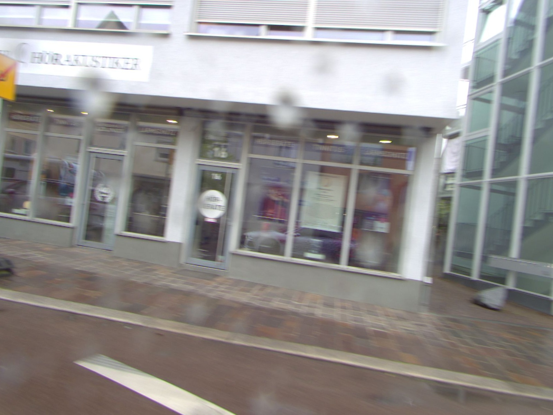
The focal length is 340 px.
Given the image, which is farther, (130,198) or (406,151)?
(130,198)

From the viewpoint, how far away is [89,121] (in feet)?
26.5

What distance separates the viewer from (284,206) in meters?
7.51

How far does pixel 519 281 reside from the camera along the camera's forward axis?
10314mm

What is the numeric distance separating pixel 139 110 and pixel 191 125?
1113 millimetres

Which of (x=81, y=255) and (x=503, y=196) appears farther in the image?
(x=503, y=196)

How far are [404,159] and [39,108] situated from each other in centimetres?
904

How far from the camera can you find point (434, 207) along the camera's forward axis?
22.0 feet

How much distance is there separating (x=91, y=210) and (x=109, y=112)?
265 cm

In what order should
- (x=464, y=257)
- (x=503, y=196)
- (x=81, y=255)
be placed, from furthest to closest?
(x=464, y=257)
(x=503, y=196)
(x=81, y=255)

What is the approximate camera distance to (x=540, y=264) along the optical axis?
8317 millimetres

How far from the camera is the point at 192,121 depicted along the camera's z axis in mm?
7591

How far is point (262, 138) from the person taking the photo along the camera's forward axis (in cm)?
842

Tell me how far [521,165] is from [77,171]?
11.9 m

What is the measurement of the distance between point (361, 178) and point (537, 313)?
5.33 meters

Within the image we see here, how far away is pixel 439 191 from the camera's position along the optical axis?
264 inches

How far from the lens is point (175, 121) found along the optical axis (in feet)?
27.2

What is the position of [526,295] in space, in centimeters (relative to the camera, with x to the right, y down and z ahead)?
(645, 219, 871)

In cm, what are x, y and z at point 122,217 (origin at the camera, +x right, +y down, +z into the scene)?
(-351, 21, 778)

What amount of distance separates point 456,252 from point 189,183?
11214mm

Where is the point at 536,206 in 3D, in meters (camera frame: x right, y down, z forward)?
(8.90, -0.03, 11.64)

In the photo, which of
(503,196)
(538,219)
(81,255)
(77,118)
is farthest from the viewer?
(503,196)

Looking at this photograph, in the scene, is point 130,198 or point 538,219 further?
point 538,219
